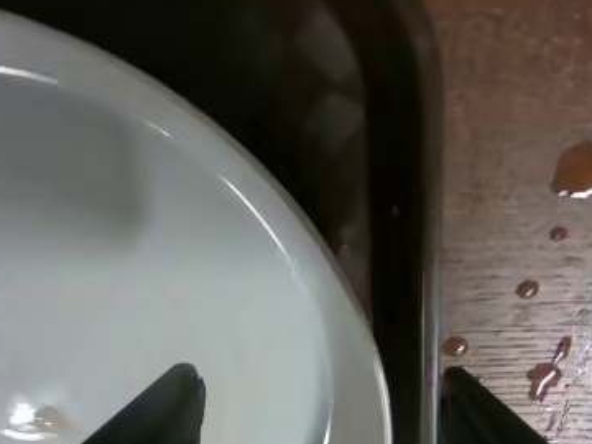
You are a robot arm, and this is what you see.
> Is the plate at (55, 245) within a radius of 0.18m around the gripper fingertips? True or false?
True.
